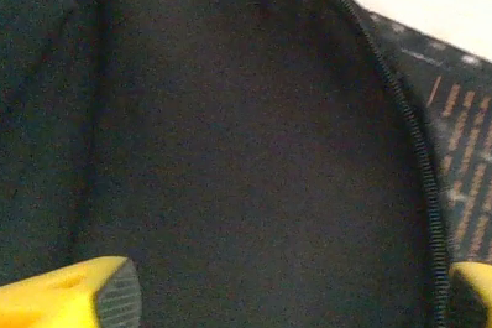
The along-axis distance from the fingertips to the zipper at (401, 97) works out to 11.5 centimeters.
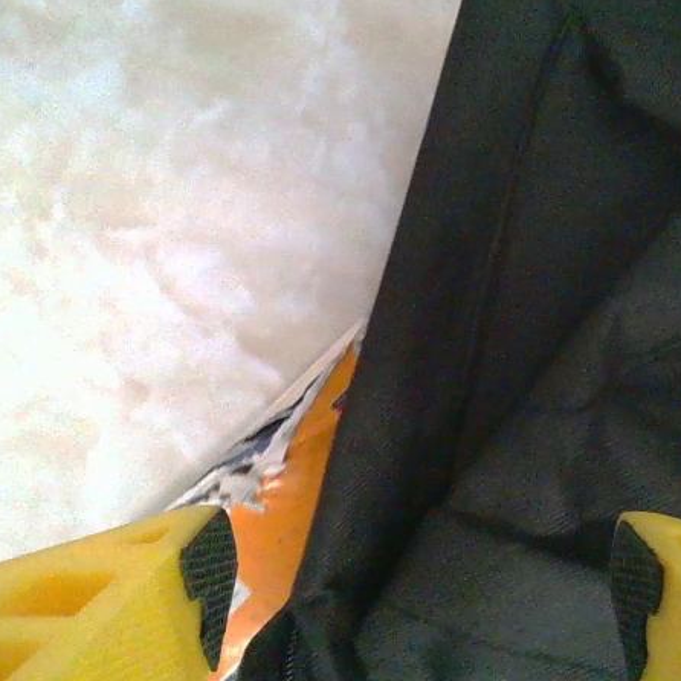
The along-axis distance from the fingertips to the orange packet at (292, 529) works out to 11.0 centimeters.
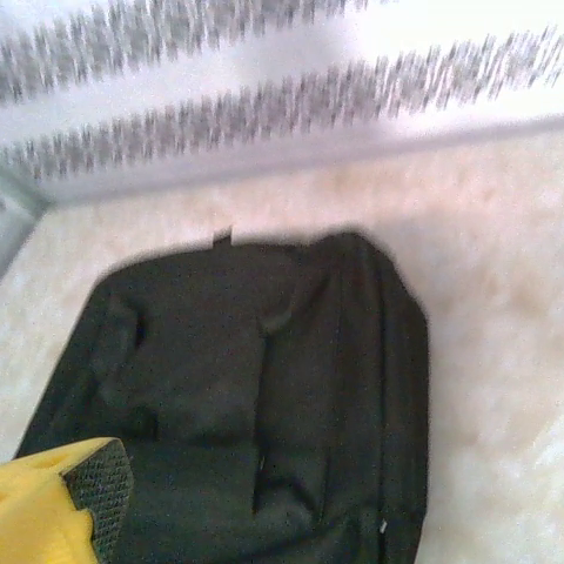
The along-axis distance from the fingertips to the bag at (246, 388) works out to 19.1 centimeters.
